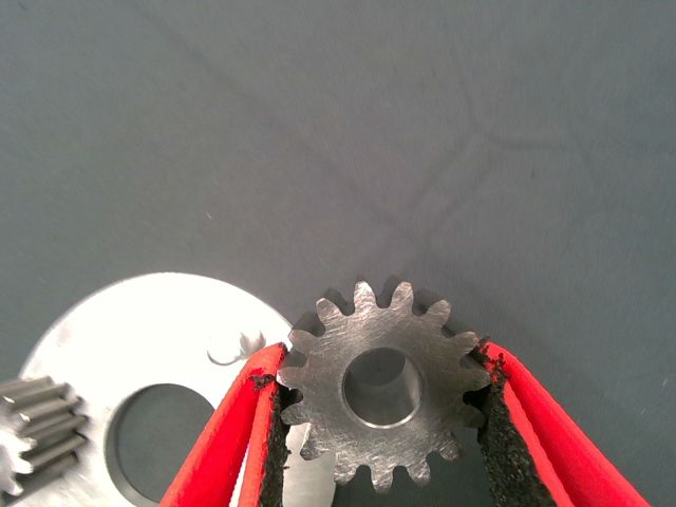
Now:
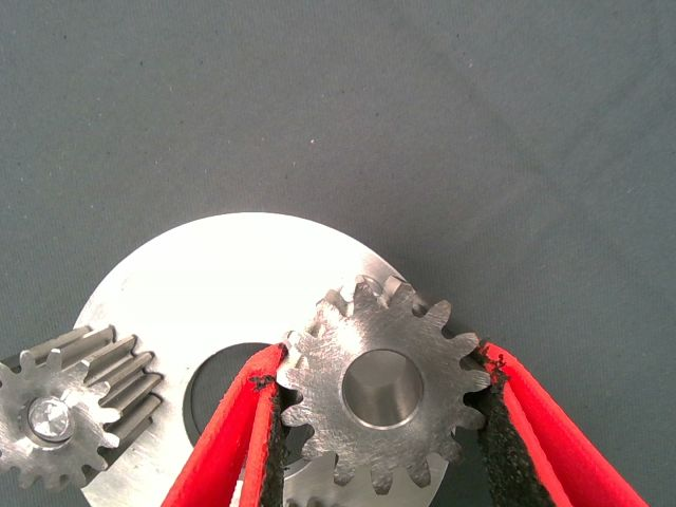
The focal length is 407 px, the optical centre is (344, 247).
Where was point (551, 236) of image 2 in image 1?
[409, 274]
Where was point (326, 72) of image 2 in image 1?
[219, 163]
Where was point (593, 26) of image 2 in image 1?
[420, 109]
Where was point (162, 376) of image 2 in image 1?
[87, 418]
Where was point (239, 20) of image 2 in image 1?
[154, 133]
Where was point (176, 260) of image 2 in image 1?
[102, 317]
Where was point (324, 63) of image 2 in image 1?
[217, 157]
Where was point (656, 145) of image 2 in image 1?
[483, 193]
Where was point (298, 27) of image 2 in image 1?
[197, 133]
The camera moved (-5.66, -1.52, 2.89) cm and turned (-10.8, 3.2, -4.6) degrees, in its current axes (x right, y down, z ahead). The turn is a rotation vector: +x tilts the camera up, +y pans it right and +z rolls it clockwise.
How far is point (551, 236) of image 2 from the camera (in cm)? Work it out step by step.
Match in image 1: (409, 274)
Lens distortion: small
Without the rotation = (409, 274) rotated by (10.8, -3.2, 4.6) degrees = (387, 201)
Parallax in x = 387 - 551 = -164 px
Pixels from centre = 387 - 344 = 43 px
Depth = (focal length * move right - pixels from centre * move ahead) / parallax = (407 * (-5.66) - 43 * 2.89) / (-164) = (-2303.62 - 124.27) / (-164) = -2427.89 / (-164) = 14.8 cm
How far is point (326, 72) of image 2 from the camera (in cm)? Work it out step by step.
Match in image 1: (219, 163)
Lens distortion: small
Without the rotation = (219, 163) rotated by (10.8, -3.2, 4.6) degrees = (196, 64)
Parallax in x = 196 - 326 = -130 px
Pixels from centre = 196 - 344 = -148 px
Depth = (focal length * move right - pixels from centre * move ahead) / parallax = (407 * (-5.66) - (-148) * 2.89) / (-130) = (-2303.62 - (-427.72)) / (-130) = -1875.9 / (-130) = 14.4 cm
